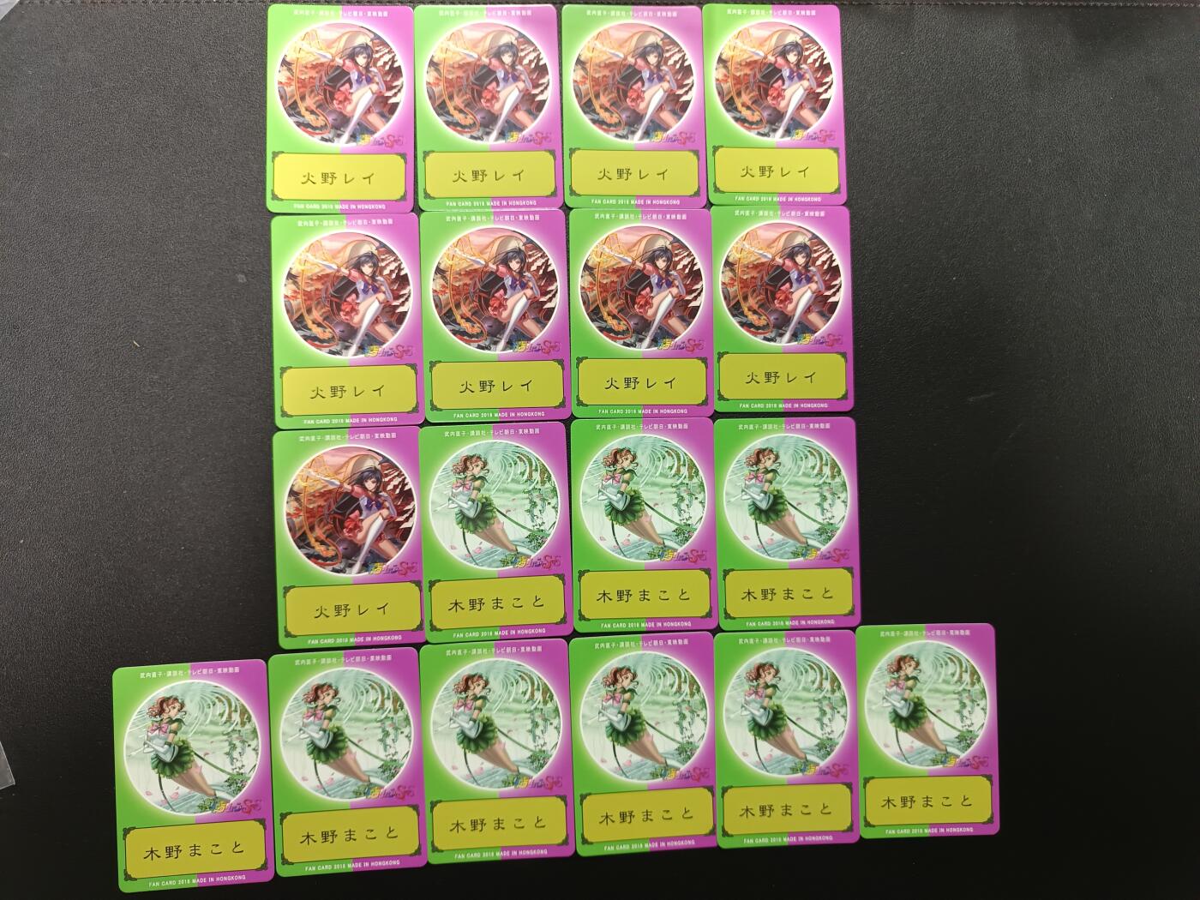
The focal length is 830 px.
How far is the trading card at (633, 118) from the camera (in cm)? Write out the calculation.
Edges: (633, 6), (633, 206)
True size ≈ 8.5 cm
Size in pixels = 206 - 6 = 200 px
Distance = focal length · true size / size in pixels = 830 · 8.5 / 200 = 35.3 cm
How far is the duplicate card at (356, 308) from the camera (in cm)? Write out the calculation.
Edges: (344, 216), (344, 427)
True size ≈ 8.6 cm
Size in pixels = 427 - 216 = 211 px
Distance = focal length · true size / size in pixels = 830 · 8.6 / 211 = 33.8 cm
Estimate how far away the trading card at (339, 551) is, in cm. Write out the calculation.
Edges: (348, 428), (348, 646)
True size ≈ 8.9 cm
Size in pixels = 646 - 428 = 218 px
Distance = focal length · true size / size in pixels = 830 · 8.9 / 218 = 33.9 cm
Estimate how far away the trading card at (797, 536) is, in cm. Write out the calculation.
Edges: (787, 417), (787, 628)
True size ≈ 8.9 cm
Size in pixels = 628 - 417 = 211 px
Distance = focal length · true size / size in pixels = 830 · 8.9 / 211 = 35.0 cm
